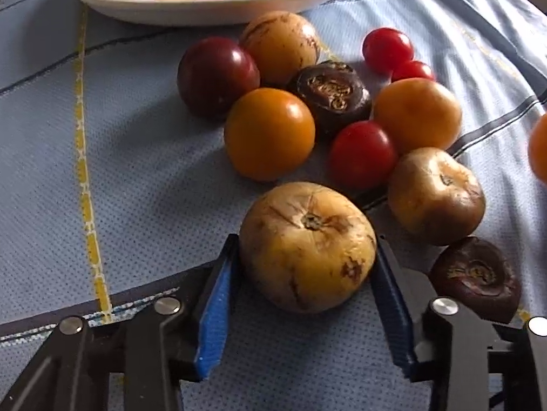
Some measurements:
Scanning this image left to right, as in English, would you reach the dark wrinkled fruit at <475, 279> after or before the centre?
after
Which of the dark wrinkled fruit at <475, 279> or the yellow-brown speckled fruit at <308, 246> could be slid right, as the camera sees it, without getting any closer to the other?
the dark wrinkled fruit
